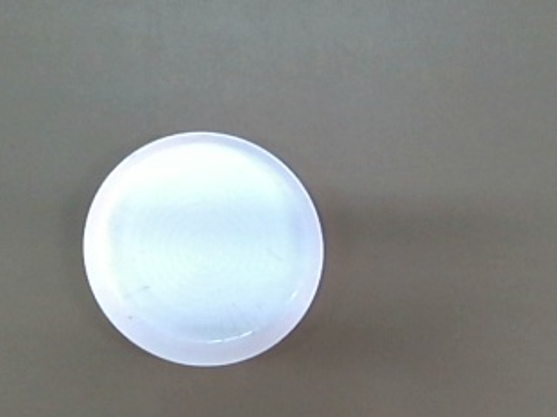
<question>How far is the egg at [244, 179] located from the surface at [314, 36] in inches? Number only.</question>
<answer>Egg not visible.</answer>
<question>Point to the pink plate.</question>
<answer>[205, 249]</answer>
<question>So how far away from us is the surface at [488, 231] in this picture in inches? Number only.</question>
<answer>21.8</answer>
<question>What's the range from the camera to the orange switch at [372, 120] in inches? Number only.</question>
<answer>Not found.</answer>
